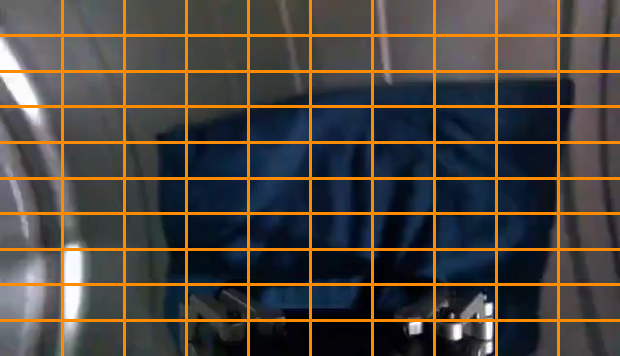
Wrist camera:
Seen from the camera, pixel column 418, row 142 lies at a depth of 9.4 inches.
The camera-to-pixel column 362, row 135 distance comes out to 9.3 inches.
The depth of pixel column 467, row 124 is 9.1 inches.
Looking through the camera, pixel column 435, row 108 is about 9.0 inches away.
